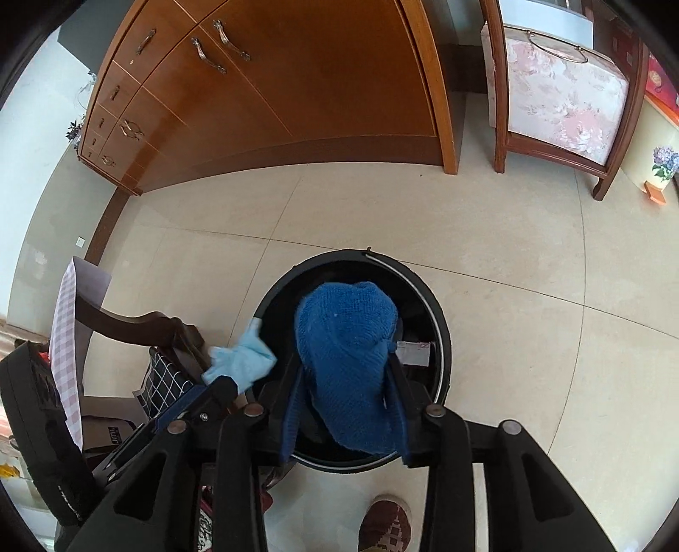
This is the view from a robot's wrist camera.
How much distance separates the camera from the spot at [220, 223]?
Looks like 32.9 in.
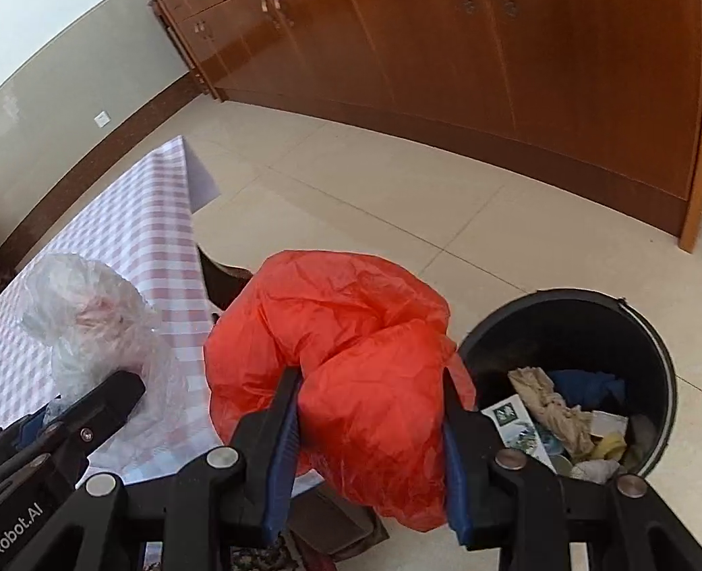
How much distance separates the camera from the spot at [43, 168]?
Looks like 81.5 in.
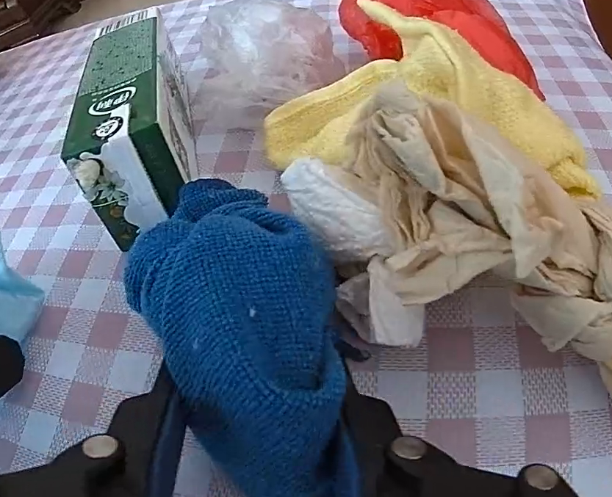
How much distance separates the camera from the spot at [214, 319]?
Looks like 3.7 in.
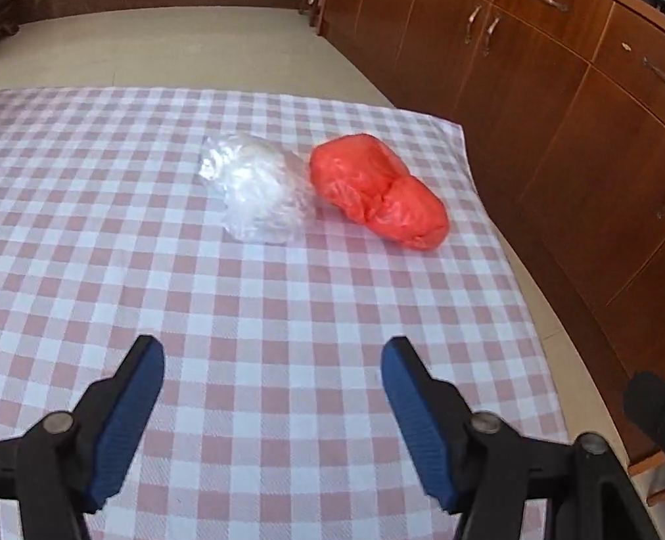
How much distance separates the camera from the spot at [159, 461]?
Looks like 6.5 in.
